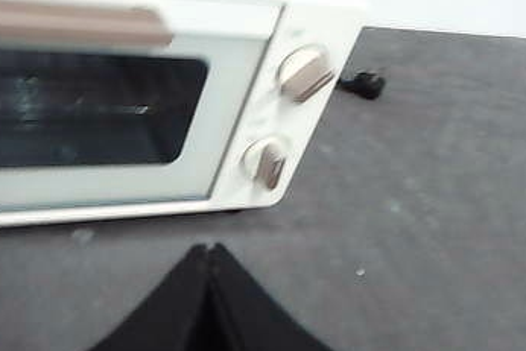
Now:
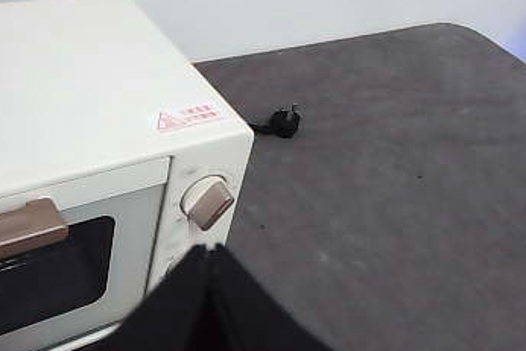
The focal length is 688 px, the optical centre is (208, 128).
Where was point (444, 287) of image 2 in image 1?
[520, 263]
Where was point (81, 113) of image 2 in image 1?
out of view
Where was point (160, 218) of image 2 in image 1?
[254, 81]
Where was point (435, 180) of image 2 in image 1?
[519, 168]
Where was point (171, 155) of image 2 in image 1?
[282, 5]
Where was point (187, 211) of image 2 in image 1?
[282, 83]
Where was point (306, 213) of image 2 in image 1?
[381, 166]
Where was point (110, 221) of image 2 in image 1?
[202, 67]
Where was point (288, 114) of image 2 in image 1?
[373, 77]
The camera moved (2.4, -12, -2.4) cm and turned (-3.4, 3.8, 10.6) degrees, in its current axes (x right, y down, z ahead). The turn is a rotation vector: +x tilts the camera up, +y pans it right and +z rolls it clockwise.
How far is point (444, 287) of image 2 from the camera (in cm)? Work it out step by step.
In image 1: (520, 263)
Lens distortion: small
Corrected for the turn = (520, 263) rotated by (3.4, -3.8, -10.6) degrees = (480, 165)
Disparity in y = 165 − 287 = -122 px
Pixels from centre = 165 − 128 = 37 px
Depth = (focal length × move down − pixels from centre × move ahead) ÷ disparity = (688 × (-12) − 37 × (-2.4)) ÷ (-122) = (-8256 − (-88.8)) ÷ (-122) = -8167.2 ÷ (-122) = 66.9 cm
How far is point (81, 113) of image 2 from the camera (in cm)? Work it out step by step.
In image 1: out of view, so can't triangulate
Estimated depth ≈ 44.3 cm
